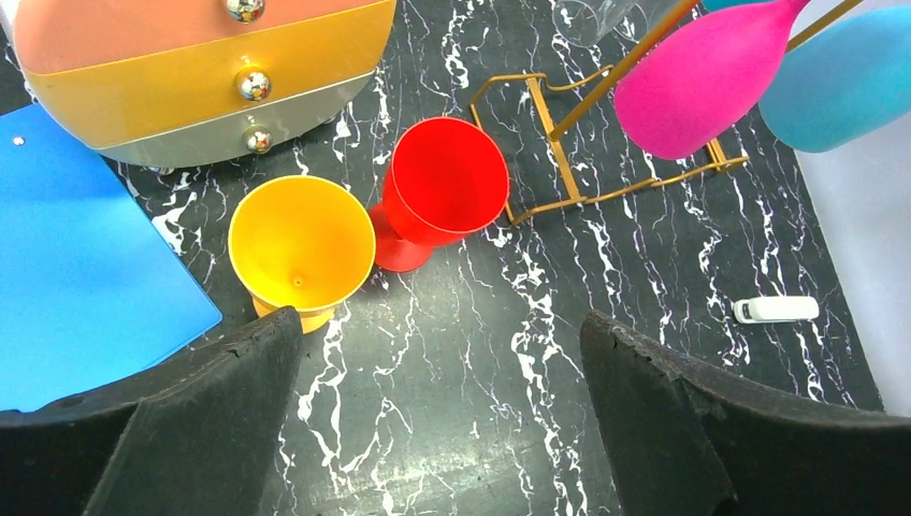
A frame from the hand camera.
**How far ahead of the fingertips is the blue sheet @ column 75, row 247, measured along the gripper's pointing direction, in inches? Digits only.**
6.4

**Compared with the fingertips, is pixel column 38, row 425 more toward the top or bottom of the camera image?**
bottom

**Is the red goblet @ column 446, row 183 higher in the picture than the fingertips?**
yes

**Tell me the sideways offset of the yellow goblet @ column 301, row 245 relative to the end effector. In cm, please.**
left: 10.8

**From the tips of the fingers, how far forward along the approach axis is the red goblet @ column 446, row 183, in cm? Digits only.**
20.9

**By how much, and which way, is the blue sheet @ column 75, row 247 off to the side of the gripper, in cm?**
left: 29.5

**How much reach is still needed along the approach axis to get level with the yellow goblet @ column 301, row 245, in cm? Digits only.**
15.3

